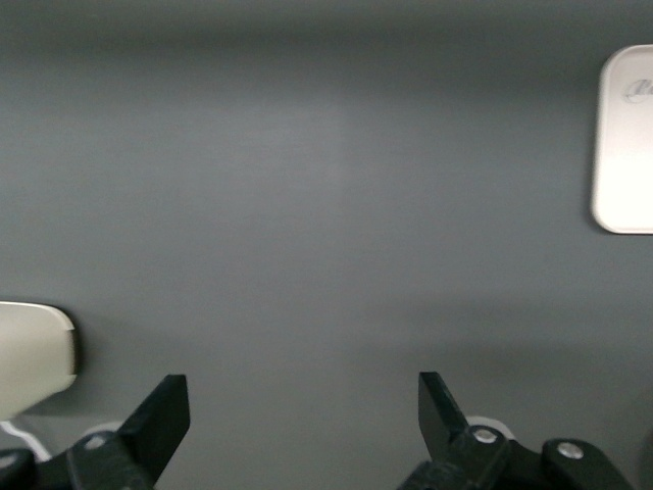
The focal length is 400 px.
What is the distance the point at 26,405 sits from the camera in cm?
52.3

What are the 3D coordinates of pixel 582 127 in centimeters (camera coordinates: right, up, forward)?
(31.2, 15.1, 48.5)

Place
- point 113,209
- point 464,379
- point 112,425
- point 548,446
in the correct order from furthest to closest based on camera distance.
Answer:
point 112,425 → point 113,209 → point 464,379 → point 548,446

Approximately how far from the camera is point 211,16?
1.730 feet

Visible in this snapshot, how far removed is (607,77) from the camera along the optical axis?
0.47 meters

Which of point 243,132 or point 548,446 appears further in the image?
point 243,132

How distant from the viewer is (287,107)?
0.53 meters

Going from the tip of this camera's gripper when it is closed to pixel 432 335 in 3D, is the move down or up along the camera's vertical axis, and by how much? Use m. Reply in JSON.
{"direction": "down", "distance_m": 0.054}

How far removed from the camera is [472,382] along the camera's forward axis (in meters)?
0.54

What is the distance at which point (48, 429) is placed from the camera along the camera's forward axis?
0.63 metres

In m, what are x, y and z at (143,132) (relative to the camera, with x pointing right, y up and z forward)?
(-0.264, 0.166, 0.556)

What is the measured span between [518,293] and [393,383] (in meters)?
0.21

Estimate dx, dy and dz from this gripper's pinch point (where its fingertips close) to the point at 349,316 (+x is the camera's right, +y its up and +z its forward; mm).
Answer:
(38, -31, 383)

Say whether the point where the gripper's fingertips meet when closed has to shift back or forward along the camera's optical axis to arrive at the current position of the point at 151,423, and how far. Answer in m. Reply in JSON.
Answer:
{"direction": "back", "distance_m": 0.044}

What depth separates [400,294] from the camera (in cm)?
53.6

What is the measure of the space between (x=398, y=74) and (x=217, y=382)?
0.50m

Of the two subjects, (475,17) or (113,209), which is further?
(113,209)

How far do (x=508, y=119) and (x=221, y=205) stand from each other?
39.4cm

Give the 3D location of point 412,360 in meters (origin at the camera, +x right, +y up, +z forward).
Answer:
(0.114, -0.153, 0.543)

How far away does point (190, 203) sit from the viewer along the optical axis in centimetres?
55.9

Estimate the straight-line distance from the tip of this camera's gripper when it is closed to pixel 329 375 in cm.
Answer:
41.3

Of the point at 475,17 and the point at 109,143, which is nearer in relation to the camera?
the point at 475,17

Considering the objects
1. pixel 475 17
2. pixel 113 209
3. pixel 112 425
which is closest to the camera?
pixel 475 17

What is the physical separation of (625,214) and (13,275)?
0.87 m

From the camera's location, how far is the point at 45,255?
1.957ft

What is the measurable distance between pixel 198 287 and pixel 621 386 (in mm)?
588

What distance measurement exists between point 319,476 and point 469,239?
405 millimetres
